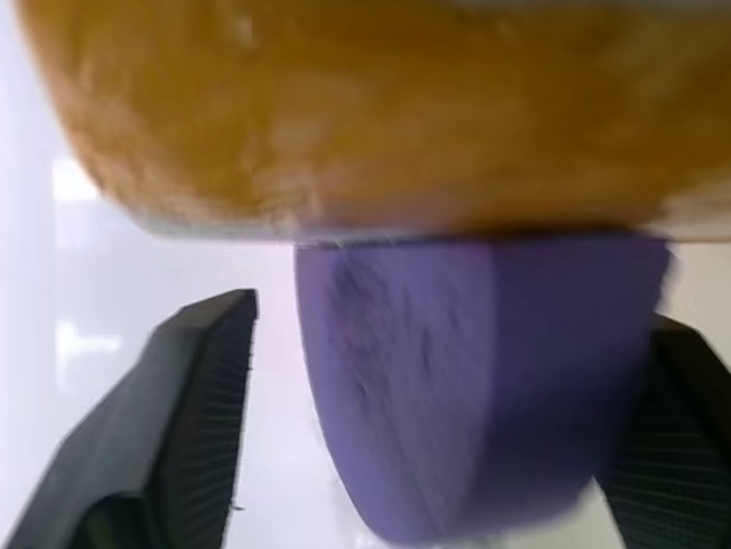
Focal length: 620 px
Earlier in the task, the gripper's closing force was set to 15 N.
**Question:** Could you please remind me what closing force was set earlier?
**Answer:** 15 N

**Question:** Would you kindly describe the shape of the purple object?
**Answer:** It is a thick, chunky block that narrows towards a rounded lower end.

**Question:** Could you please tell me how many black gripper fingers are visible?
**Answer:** Two black gripper fingers are visible.

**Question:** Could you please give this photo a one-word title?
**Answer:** Closeup

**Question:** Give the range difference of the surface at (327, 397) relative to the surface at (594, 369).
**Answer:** 6.4 cm

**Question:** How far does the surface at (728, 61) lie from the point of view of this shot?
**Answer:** 6.3 cm

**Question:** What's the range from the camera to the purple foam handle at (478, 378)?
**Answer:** 6.9 cm

